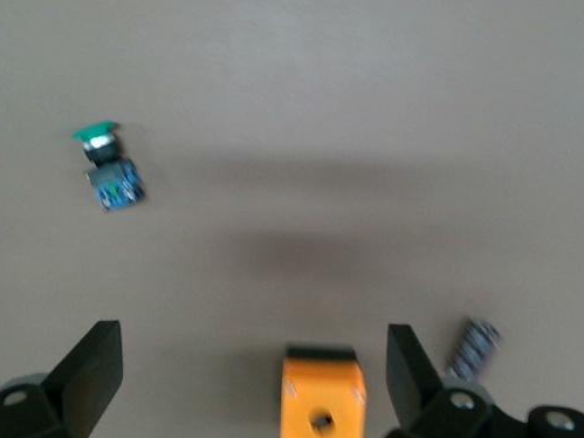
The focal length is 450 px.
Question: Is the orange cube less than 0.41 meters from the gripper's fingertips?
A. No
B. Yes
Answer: B. Yes

